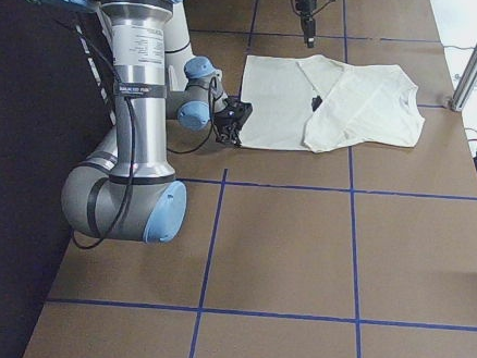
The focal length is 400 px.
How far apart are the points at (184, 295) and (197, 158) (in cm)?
46.5
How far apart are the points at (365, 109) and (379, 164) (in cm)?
25.4
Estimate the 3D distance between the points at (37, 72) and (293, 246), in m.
0.788
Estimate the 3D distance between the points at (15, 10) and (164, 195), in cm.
58.3
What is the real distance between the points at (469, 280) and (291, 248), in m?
0.482
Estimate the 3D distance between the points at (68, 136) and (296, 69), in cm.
85.5
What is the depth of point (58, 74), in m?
1.076
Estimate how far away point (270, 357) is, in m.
0.956
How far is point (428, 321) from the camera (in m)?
1.005
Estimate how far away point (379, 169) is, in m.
1.290
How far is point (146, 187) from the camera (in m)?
0.694
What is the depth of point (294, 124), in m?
1.391
